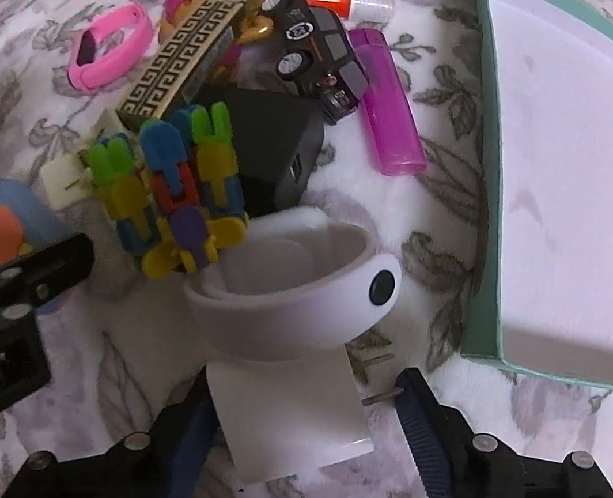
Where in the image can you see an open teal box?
(491, 161)

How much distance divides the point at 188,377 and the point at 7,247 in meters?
0.099

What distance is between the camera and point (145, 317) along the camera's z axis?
129 mm

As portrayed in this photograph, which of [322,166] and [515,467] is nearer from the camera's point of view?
[515,467]

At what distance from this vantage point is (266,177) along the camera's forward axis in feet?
0.362

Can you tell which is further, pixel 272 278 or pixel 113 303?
pixel 113 303

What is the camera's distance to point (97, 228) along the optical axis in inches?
5.51

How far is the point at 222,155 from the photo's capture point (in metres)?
0.089

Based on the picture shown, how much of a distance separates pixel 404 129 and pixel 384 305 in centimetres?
8.1

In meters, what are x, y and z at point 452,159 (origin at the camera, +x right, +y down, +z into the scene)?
(0.063, -0.040, 0.142)

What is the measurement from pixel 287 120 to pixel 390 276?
2.53 inches

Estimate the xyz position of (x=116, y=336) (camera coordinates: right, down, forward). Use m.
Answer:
(-0.079, 0.034, 0.127)

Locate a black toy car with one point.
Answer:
[317, 45]

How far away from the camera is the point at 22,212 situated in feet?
0.387

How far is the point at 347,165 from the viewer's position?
5.60 inches

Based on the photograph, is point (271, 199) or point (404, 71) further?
point (404, 71)

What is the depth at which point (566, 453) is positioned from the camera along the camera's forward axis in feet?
0.350

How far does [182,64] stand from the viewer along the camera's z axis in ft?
0.364

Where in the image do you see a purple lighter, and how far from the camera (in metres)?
(389, 120), 0.138 metres

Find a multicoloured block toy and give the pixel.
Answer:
(173, 184)

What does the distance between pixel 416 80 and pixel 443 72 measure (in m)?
0.018

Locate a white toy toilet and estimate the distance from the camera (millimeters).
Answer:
(294, 310), 81 millimeters
